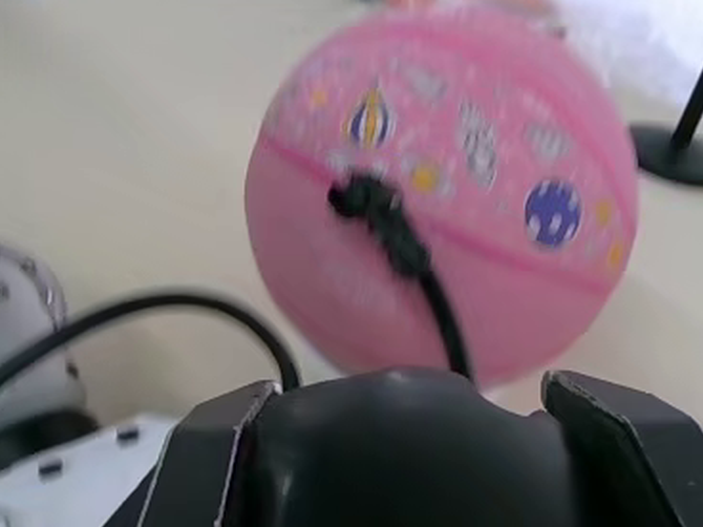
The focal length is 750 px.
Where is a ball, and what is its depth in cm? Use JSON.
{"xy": [447, 193], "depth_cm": 26.3}
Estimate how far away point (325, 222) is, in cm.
27.7
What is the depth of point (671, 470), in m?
0.07
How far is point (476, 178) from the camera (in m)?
0.26
